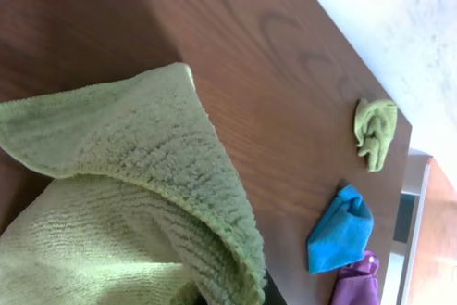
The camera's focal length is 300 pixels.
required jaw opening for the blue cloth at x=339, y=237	3.6 in
